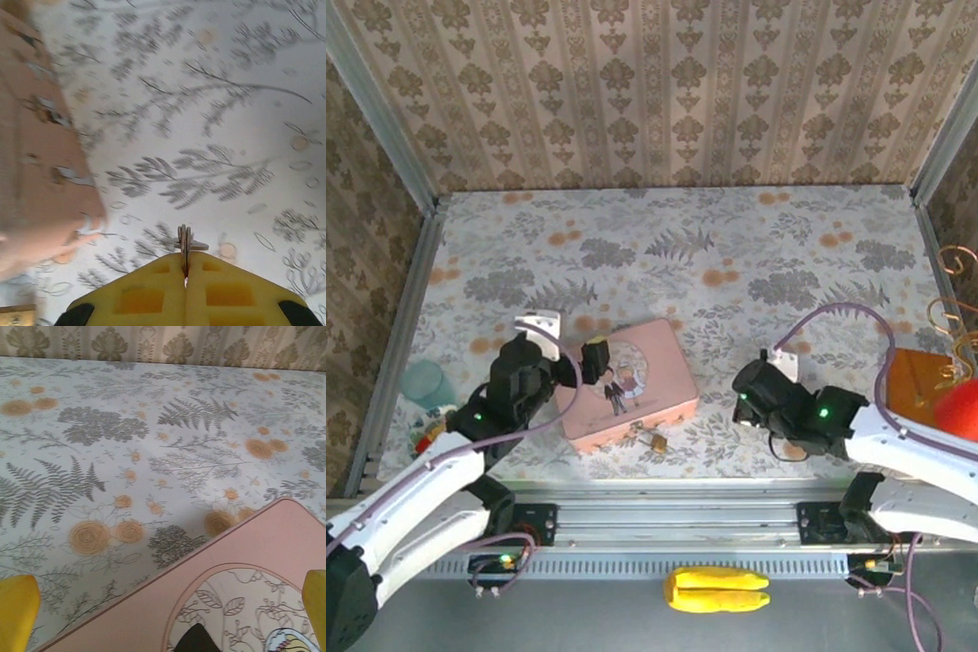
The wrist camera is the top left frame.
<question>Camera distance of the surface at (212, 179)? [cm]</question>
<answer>Close to 17.9 cm.</answer>
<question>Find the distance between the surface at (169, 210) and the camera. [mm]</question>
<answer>Its depth is about 188 mm.</answer>
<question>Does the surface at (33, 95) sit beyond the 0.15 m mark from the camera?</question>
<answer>Yes.</answer>
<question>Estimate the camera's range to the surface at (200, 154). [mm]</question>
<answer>It's about 183 mm away.</answer>
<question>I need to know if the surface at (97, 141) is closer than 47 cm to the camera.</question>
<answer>Yes.</answer>
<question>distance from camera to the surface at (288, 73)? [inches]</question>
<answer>About 6.5 in from the camera.</answer>
